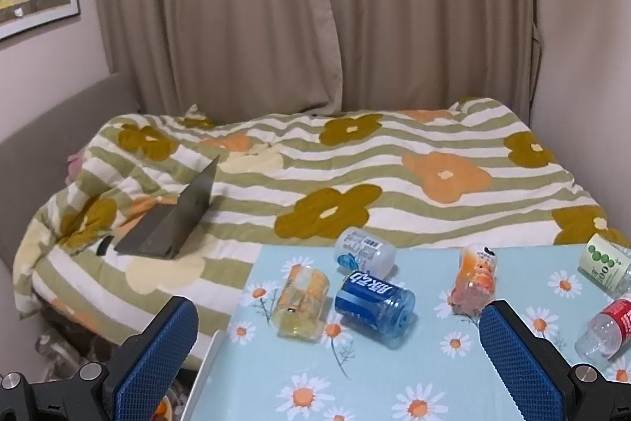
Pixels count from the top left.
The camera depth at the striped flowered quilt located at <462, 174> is 41 inches.
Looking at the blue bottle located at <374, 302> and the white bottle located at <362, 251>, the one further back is the white bottle.
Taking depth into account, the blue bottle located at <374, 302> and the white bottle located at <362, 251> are 4 inches apart.
